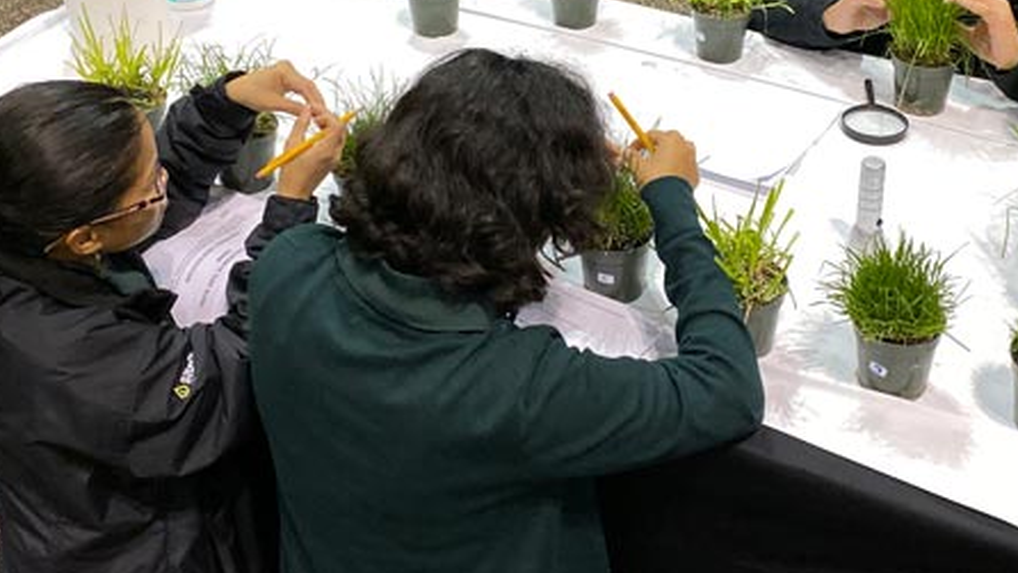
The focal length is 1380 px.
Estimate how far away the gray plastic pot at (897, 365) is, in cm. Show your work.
Endpoints: (855, 342), (939, 342)
True size ≈ 8.2 cm
Apparent size = 939 - 855 = 84 px
Depth = focal length * true size / apparent size = 1380 * 8.2 / 84 = 134.7 cm
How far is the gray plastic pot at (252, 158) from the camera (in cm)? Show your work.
Endpoints: (252, 131), (252, 194)
True size ≈ 7.9 cm
Apparent size = 194 - 131 = 63 px
Depth = focal length * true size / apparent size = 1380 * 7.9 / 63 = 173.0 cm
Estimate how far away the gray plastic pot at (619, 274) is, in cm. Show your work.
Endpoints: (581, 271), (646, 271)
True size ≈ 7.0 cm
Apparent size = 646 - 581 = 65 px
Depth = focal length * true size / apparent size = 1380 * 7.0 / 65 = 148.6 cm
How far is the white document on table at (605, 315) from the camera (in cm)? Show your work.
Endpoints: (535, 303), (672, 353)
True size ≈ 15.3 cm
Apparent size = sqrt((672 - 535)^2 + (353 - 303)^2) = 146 px
Depth = focal length * true size / apparent size = 1380 * 15.3 / 146 = 144.6 cm
